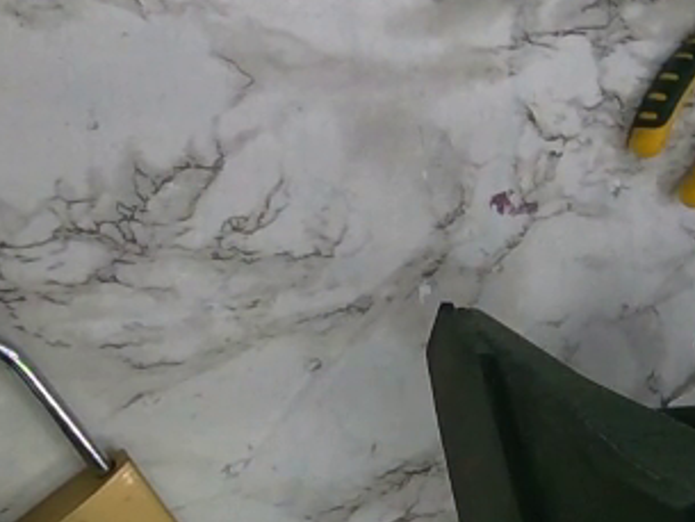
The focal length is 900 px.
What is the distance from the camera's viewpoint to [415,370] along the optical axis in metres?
0.35

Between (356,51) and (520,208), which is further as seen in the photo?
(520,208)

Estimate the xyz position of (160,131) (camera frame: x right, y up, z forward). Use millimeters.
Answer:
(-58, 40, 272)

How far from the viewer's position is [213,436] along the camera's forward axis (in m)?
0.31

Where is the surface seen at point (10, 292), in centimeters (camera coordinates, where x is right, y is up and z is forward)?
(-10.1, -1.0, 25.9)

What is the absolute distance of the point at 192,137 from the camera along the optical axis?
279 millimetres

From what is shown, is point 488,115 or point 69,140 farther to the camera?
point 488,115

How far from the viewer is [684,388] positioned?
1.459 ft

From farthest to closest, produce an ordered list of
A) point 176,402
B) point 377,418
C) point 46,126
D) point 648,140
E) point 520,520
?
point 648,140, point 377,418, point 176,402, point 46,126, point 520,520

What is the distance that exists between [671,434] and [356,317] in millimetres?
238

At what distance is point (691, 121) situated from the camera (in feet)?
1.32

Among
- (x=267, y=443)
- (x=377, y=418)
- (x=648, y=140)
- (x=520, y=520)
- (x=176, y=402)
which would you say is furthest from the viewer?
(x=648, y=140)

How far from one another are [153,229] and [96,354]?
0.144 ft

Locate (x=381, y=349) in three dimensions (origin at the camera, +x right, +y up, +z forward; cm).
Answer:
(1.2, -3.3, 34.1)

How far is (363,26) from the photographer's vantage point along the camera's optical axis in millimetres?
302

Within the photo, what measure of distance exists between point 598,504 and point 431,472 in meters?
0.29

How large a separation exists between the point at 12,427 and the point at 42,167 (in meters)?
0.08

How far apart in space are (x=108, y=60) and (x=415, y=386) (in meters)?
0.17

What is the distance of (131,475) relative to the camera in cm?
28.1

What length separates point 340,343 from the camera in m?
0.33

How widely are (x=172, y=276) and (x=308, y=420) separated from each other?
3.17 inches

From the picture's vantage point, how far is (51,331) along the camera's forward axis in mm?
269

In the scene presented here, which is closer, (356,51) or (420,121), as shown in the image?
(356,51)
